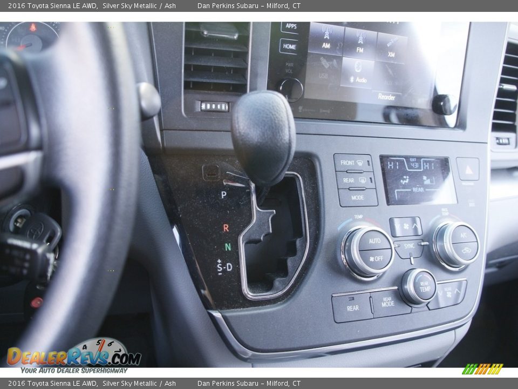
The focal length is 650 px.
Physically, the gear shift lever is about 0.096 meters in length.
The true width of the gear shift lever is 0.062 meters.
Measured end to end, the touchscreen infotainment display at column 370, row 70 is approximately 0.242 meters.
